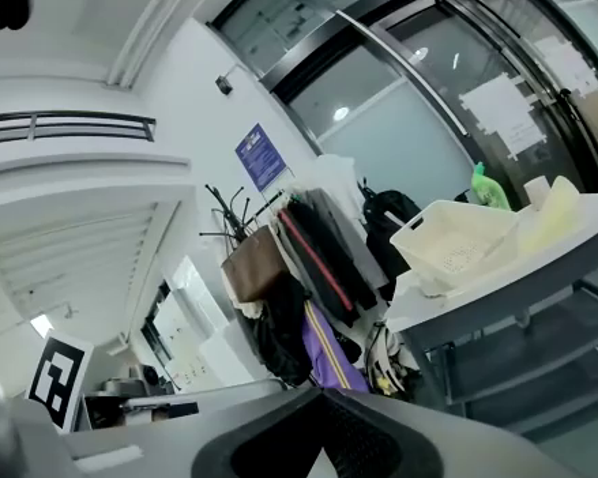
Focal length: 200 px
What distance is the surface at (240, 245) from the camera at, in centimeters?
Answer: About 107.3 cm from the camera.
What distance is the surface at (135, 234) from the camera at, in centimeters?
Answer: About 239.3 cm from the camera.
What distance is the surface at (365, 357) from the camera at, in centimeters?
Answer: About 111.5 cm from the camera.
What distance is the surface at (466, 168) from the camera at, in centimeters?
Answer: About 120.3 cm from the camera.
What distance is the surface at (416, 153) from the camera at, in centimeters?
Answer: About 137.2 cm from the camera.
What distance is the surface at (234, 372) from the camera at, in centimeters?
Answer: About 135.9 cm from the camera.
